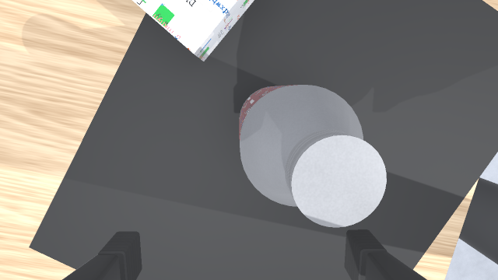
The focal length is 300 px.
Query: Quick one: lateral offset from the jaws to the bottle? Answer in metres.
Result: 0.023 to the right
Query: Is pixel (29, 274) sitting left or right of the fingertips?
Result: left
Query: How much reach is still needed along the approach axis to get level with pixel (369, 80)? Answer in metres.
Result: 0.161
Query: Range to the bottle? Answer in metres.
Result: 0.091
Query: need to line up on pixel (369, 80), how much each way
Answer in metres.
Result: 0.113 to the right; 0.070 up
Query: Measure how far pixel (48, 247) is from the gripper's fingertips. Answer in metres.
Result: 0.257
